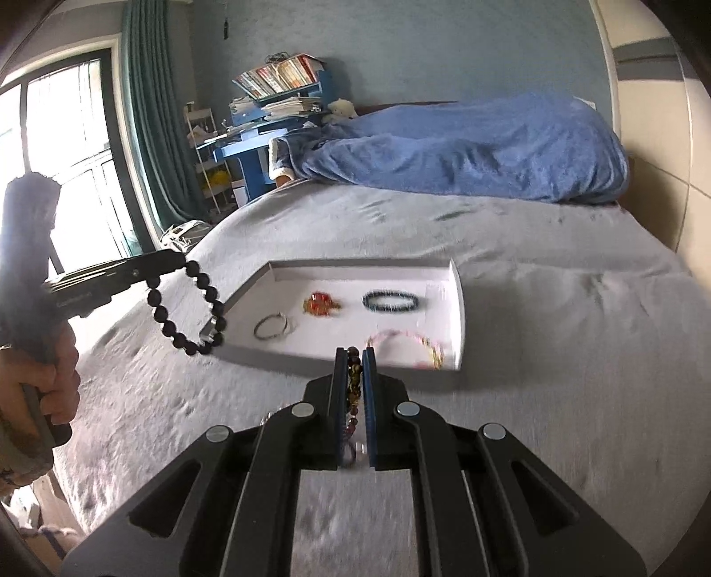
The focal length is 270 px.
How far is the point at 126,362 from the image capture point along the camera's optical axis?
1.033 feet

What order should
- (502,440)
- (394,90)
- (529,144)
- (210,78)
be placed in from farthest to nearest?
1. (210,78)
2. (394,90)
3. (529,144)
4. (502,440)

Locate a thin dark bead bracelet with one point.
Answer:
(353, 377)

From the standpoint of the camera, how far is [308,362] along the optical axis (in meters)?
0.25

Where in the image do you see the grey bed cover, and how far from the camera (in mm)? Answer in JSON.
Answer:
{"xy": [555, 319], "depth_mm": 269}

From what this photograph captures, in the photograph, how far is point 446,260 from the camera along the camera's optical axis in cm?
35.6

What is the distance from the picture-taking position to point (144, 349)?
13.41 inches

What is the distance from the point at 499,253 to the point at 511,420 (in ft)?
1.06

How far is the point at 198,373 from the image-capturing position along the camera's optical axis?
0.951 ft

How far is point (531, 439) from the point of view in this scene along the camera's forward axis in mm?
165

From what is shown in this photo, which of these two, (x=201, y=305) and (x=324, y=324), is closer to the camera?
(x=324, y=324)

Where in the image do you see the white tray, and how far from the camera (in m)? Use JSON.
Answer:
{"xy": [457, 302], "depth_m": 0.282}

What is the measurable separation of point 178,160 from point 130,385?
6.631 ft

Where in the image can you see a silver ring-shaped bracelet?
(273,326)

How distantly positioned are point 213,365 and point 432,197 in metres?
0.72

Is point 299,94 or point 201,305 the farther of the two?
point 299,94

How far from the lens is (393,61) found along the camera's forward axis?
1.23 metres

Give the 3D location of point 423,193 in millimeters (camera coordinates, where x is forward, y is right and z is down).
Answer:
(866, 242, -333)

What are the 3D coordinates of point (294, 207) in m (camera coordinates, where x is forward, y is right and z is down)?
(0.815, -0.178, -0.260)

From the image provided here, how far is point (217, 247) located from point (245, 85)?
60.90 inches

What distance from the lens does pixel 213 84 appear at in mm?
1570
